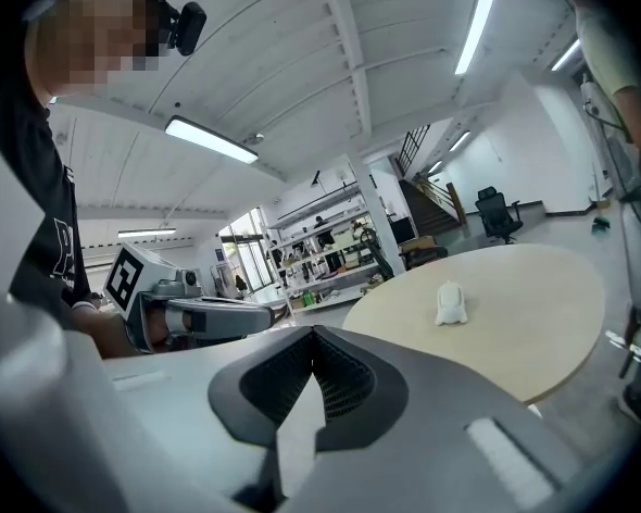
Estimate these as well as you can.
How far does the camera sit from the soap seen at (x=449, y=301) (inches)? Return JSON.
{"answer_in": 17.0}
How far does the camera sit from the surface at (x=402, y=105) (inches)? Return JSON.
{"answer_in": 80.2}
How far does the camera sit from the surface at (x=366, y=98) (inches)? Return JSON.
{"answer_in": 62.3}
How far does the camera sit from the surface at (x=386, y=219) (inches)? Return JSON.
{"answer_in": 102.3}
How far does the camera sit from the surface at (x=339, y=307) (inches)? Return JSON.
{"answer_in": 116.1}
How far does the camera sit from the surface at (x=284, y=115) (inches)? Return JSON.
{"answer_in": 67.1}
